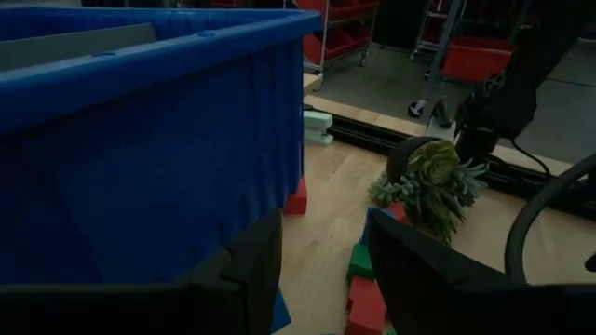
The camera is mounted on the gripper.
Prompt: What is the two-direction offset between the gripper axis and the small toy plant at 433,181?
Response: You'd move 0.159 m right and 0.089 m down.

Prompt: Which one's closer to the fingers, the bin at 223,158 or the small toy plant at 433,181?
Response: Should be the bin.

